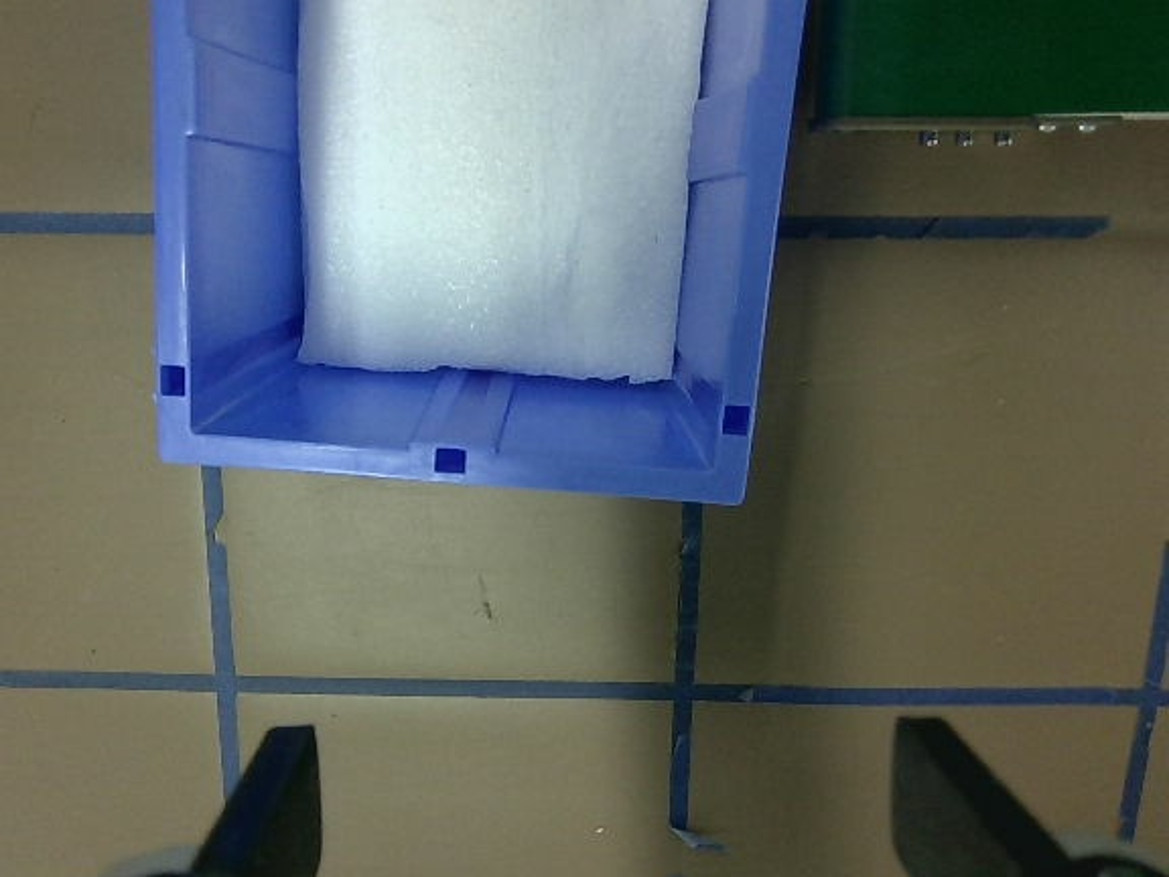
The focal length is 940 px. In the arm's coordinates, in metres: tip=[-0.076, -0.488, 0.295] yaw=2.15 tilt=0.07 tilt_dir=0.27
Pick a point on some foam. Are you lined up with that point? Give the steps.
Foam: at (500, 70)
Spot straight below the gripper: (574, 493)
Offset right in the image ~ -0.027 m
Offset up in the image ~ 0.153 m
Image right, in the arm's axes = (cos(yaw), sin(yaw)) = (cos(2.15), sin(2.15)) = (-0.547, 0.837)
Image up, in the arm's axes = (-sin(yaw), cos(yaw)) = (-0.837, -0.547)
Move = offset right * image right + offset up * image up = -0.027 * (-0.547, 0.837) + 0.153 * (-0.837, -0.547) = (-0.113, -0.106) m
Target = tip + move = (-0.076, -0.488) + (-0.113, -0.106) = (-0.189, -0.594) m
Length of the move = sqrt((-0.113)**2 + (-0.106)**2) = 0.155 m
Lined up (within 0.02 m)? 0.155 >= 0.02, so no
